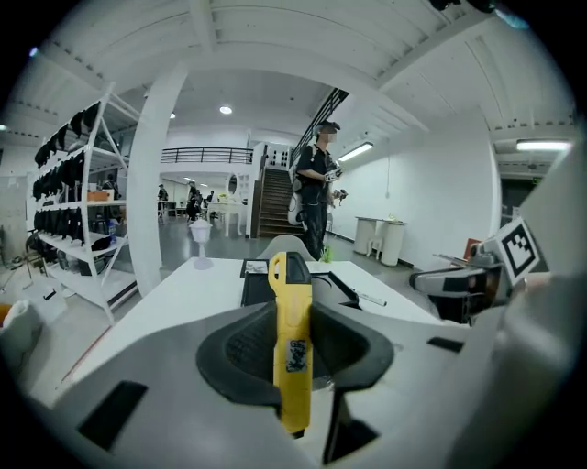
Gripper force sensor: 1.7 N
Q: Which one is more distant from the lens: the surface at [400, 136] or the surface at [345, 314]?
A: surface at [400, 136]
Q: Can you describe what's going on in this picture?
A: A gripper holds a yellow tool over a white table in a bright, workshop-like room, with a person in dark clothes and a cap standing beyond it near a staircase.
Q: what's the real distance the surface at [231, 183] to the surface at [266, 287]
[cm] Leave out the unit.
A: 376.7
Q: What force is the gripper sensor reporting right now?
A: The gripper force sensor reads 1.7 N.
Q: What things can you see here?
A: Yellow tool, gripper, white table, black tray, shelving rack, pillar, staircase, person
